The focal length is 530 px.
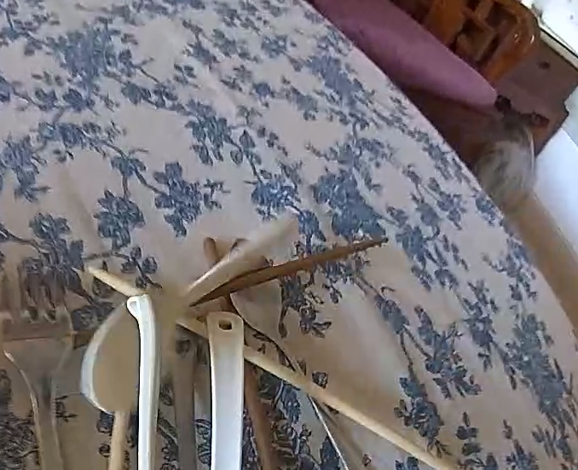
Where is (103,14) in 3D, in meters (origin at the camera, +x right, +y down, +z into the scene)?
(-0.145, -0.203, 0.416)

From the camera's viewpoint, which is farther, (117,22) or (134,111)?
(117,22)

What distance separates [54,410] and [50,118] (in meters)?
0.187

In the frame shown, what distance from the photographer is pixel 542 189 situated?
174.6cm

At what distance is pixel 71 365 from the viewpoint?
0.186 meters

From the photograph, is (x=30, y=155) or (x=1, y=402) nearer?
(x=1, y=402)

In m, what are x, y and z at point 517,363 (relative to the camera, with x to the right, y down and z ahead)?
(0.159, 0.075, 0.327)

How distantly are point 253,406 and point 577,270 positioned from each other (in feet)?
5.707

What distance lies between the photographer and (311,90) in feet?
1.476

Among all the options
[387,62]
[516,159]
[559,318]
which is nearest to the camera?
[559,318]

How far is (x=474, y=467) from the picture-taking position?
0.248 metres

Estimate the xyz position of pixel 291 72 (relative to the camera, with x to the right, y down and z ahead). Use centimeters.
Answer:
(0.9, -14.6, 46.0)

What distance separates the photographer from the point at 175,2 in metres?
0.486

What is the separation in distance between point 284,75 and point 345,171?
0.125m

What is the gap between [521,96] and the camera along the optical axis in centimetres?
148.4

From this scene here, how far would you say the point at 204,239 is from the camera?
0.266 meters

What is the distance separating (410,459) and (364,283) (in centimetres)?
10.3

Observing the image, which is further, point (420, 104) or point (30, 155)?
point (420, 104)

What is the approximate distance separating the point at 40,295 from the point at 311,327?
0.426 feet

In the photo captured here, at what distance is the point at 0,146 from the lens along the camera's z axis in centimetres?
25.5

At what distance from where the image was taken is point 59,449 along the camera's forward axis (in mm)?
162

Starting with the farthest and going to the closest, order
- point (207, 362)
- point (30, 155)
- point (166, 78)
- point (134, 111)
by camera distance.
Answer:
point (166, 78)
point (134, 111)
point (30, 155)
point (207, 362)

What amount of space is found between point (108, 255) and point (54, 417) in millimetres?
85
